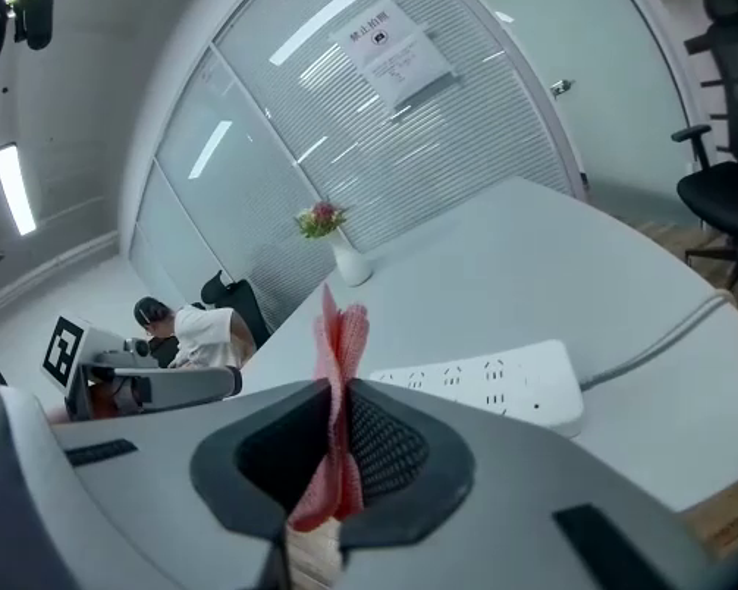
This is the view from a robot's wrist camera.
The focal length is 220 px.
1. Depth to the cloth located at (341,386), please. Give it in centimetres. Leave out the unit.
10.0
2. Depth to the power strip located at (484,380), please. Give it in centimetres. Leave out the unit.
20.0
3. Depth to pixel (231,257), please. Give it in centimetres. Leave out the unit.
155.8
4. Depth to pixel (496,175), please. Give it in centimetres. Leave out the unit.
82.5
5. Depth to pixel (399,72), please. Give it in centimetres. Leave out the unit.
68.3
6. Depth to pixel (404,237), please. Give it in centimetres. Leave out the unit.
96.2
